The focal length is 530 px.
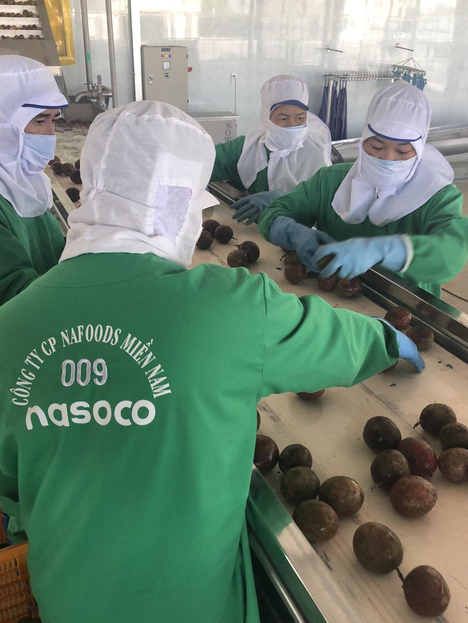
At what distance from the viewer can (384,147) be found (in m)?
2.26

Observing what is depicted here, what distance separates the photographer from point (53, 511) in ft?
3.34

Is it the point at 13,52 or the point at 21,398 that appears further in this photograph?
the point at 13,52

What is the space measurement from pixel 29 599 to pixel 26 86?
1767 mm

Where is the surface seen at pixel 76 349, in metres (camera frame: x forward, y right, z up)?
(0.93, -0.28, -0.07)

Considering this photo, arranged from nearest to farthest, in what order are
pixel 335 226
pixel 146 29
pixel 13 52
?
pixel 335 226 < pixel 13 52 < pixel 146 29

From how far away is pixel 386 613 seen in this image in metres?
1.00

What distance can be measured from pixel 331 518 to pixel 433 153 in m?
1.85

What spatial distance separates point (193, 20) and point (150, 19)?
0.59 m

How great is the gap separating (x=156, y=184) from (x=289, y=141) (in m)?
2.40

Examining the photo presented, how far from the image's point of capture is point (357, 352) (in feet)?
3.91

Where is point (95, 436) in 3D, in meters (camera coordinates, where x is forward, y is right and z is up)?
(0.94, -0.25, -0.22)

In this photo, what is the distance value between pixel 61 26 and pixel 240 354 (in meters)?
6.22

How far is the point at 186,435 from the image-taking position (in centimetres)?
95

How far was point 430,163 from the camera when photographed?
93.6 inches

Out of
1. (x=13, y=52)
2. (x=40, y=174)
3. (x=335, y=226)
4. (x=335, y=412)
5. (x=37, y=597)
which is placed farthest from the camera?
(x=13, y=52)

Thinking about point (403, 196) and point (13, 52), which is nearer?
point (403, 196)

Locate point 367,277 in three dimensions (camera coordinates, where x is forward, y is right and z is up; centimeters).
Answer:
(224, 55, 14)

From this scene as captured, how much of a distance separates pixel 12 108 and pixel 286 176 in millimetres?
1786

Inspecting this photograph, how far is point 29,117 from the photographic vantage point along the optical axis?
2004 millimetres

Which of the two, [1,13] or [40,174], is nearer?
[40,174]

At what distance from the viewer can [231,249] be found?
2.67 m

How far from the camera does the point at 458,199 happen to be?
88.8 inches
